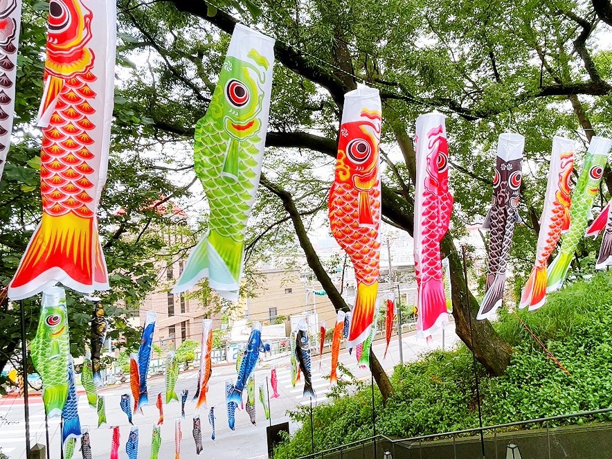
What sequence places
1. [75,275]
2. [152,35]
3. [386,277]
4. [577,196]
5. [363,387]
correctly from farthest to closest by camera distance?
[386,277] → [363,387] → [152,35] → [577,196] → [75,275]

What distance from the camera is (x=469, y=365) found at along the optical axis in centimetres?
657

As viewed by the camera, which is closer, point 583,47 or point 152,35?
point 152,35

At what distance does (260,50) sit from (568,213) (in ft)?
11.2

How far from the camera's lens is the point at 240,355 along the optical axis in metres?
6.94

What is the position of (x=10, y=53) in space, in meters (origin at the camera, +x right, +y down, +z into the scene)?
(-1.15, -0.68, 1.58)

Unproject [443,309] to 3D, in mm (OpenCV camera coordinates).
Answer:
(1108, 646, 3217)

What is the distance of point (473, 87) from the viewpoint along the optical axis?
5.85 meters

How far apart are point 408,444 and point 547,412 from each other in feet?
6.88

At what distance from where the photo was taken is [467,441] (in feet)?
17.5

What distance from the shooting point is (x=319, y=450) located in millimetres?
7871

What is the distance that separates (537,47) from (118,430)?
10.0m

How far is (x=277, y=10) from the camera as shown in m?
4.14

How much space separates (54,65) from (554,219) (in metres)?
4.08

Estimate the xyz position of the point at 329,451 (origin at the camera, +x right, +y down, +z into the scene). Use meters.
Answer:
(0.44, 4.00, 7.27)

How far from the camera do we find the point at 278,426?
31.7 feet

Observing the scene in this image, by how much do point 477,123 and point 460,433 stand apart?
4.43 metres

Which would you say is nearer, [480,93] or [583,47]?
[480,93]

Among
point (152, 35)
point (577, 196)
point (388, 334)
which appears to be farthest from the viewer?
point (388, 334)

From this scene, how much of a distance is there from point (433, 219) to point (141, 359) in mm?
3711

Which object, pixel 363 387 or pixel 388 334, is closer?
pixel 388 334

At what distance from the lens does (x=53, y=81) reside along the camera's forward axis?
1.72m

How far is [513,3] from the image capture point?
562cm
